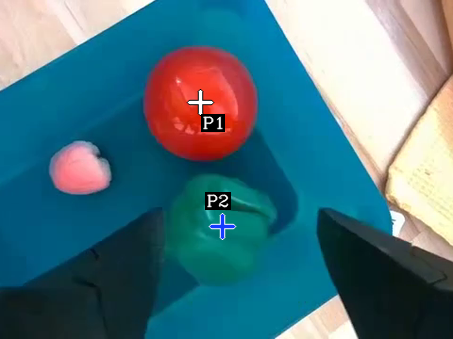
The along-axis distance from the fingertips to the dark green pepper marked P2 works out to 1.5 cm.
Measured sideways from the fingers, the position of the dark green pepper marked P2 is 1.0 cm to the left.
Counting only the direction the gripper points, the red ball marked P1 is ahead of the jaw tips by 3.3 cm.
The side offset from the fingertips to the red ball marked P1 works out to 1.9 cm to the left.
